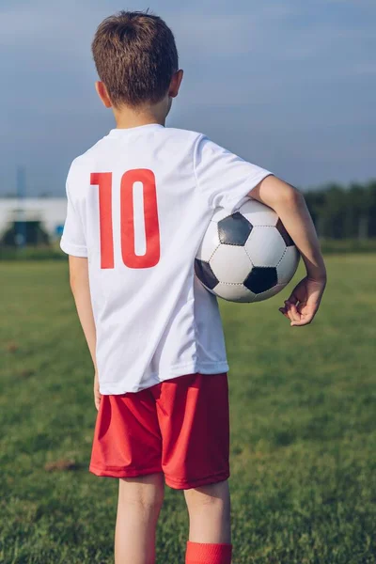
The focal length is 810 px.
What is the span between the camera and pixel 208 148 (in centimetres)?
235

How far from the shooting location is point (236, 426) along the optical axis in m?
5.32

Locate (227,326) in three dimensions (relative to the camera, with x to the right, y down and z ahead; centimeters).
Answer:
(53, 60, 1088)

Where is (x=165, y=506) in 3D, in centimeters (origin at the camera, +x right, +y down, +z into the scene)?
(-11, 108, 389)

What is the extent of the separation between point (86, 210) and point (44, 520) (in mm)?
1756

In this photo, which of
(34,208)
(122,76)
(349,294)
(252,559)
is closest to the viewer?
(122,76)

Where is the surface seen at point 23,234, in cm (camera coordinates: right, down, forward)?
(-1073, -310, 5288)

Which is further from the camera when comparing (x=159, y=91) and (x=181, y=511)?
(x=181, y=511)

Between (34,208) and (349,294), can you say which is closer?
(349,294)

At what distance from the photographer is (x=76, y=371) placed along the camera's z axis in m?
7.25

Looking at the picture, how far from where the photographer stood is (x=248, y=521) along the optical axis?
142 inches

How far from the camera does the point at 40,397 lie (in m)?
6.21

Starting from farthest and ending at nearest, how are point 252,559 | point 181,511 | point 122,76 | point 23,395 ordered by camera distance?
point 23,395 → point 181,511 → point 252,559 → point 122,76

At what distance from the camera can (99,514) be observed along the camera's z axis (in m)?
3.71

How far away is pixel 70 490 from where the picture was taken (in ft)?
13.4

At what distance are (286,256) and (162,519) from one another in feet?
5.68

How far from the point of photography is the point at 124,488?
2531 millimetres

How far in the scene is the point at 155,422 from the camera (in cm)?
250

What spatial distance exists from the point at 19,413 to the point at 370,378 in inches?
119

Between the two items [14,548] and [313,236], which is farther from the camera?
[14,548]

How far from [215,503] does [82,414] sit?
332 cm

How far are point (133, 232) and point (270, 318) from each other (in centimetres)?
957

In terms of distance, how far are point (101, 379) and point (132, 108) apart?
2.74 feet
